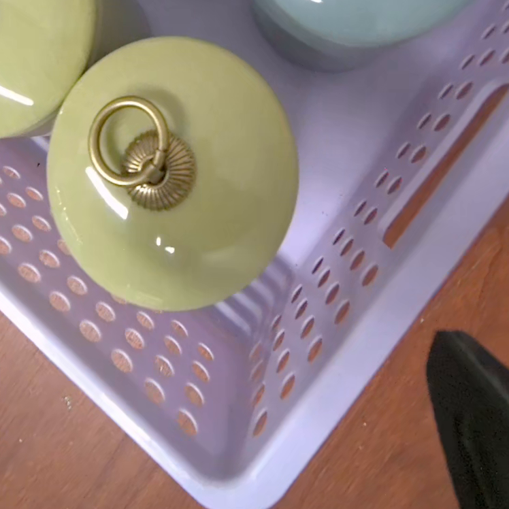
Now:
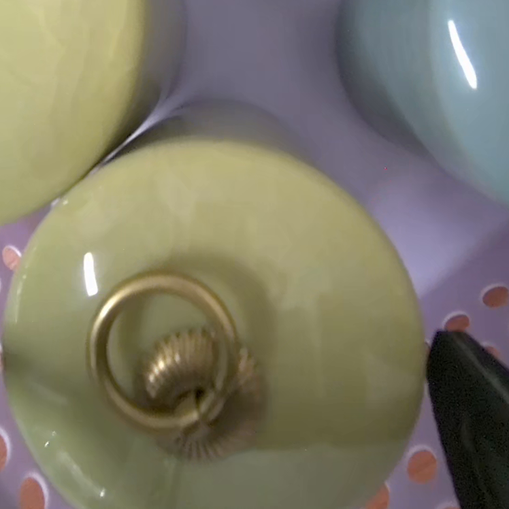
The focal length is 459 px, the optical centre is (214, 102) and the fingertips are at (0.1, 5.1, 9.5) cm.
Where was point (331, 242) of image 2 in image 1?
[215, 72]
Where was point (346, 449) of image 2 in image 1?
[247, 184]
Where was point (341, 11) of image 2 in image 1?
out of view
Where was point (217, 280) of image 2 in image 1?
[154, 99]
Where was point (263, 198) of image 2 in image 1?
[172, 56]
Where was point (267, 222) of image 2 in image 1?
[177, 67]
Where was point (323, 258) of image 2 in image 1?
[212, 80]
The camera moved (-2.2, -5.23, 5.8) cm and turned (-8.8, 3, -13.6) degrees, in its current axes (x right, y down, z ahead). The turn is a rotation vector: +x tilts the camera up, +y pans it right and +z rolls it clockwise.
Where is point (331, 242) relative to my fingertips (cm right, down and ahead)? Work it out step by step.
In image 1: (215, 72)
Lens distortion: small
With the camera's turn undone = (215, 72) rotated by (8.8, -3, 13.6) degrees = (207, -1)
Shift in y = -1 - 242 = -243 px
Pixels from centre = -1 - 102 = -103 px
Depth = (focal length * move down - pixels from centre * move ahead) / shift = (459 * (-5.23) - (-103) * 5.8) / (-243) = (-2400.57 - (-597.4)) / (-243) = -1803.17 / (-243) = 7.4 cm
Right of the camera ≈ 1.9 cm
Down from the camera ≈ 2.1 cm
Offset = (right, down, depth) - fingertips = (1.9, 2.1, 7.4) - (0.1, 5.1, 9.5) = (1.8, -3.0, -2.1) cm
Between the fingers? no
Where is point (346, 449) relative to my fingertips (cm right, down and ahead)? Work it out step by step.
In image 1: (247, 184)
Lens distortion: small
With the camera's turn undone = (247, 184) rotated by (8.8, -3, 13.6) degrees = (211, 116)
Shift in y = 116 - 449 = -333 px
Pixels from centre = 116 - 102 = 14 px
Depth = (focal length * move down - pixels from centre * move ahead) / shift = (459 * (-5.23) - 14 * 5.8) / (-333) = (-2400.57 - 81.2) / (-333) = -2481.77 / (-333) = 7.5 cm
Right of the camera ≈ 2.2 cm
Down from the camera ≈ 5.3 cm
Offset = (right, down, depth) - fingertips = (2.2, 5.3, 7.5) - (0.1, 5.1, 9.5) = (2.1, 0.2, -2.0) cm
Between the fingers? maybe
